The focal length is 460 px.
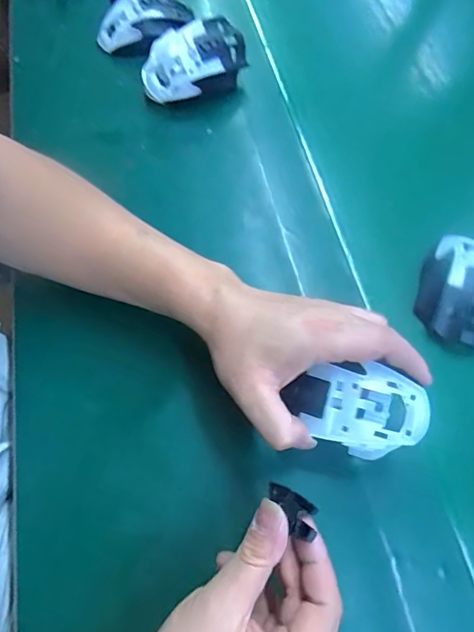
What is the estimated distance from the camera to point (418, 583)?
31.0cm

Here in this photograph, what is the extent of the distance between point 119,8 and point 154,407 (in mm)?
494

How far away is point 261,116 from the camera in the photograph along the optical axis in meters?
0.512

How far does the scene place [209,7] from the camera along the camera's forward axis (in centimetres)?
62.8

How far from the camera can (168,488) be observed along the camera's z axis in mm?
326

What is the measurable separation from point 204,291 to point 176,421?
4.07 inches

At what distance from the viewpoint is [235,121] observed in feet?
1.648

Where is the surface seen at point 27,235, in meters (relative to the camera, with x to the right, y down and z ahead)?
(-0.160, -0.062, 0.351)

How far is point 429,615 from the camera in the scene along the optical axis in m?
0.304

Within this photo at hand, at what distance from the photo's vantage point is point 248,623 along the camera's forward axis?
0.794ft

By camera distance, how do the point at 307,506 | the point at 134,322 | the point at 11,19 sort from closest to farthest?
the point at 307,506 < the point at 134,322 < the point at 11,19

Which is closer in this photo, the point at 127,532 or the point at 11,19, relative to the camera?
the point at 127,532

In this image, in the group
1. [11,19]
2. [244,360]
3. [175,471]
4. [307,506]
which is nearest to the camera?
[307,506]

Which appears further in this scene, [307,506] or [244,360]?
[244,360]

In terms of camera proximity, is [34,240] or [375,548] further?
[34,240]

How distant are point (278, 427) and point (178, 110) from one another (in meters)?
0.371

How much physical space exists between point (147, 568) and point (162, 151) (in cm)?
38.9

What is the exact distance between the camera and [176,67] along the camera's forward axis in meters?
0.486

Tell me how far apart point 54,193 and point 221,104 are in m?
0.243

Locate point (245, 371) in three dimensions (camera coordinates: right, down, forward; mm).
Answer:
(6, 36, 300)

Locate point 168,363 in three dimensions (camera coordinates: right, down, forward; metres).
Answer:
(-0.055, 0.038, 0.365)

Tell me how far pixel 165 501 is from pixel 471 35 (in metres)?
1.064

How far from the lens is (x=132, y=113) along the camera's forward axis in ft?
1.665
